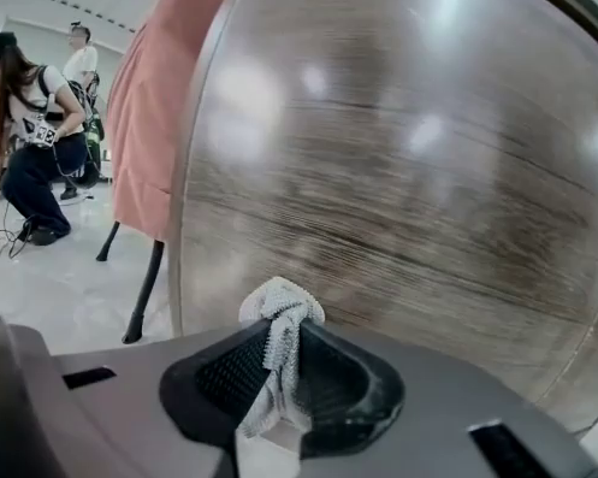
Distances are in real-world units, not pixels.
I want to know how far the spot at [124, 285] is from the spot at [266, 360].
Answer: 73.9cm
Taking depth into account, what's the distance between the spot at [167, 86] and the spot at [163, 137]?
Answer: 9.8cm
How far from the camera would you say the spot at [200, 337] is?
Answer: 7.4cm
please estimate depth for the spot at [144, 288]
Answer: 35.6cm
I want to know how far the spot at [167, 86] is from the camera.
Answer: 21.5cm
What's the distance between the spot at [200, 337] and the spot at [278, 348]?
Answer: 4.3cm
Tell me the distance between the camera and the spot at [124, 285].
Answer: 49.0cm
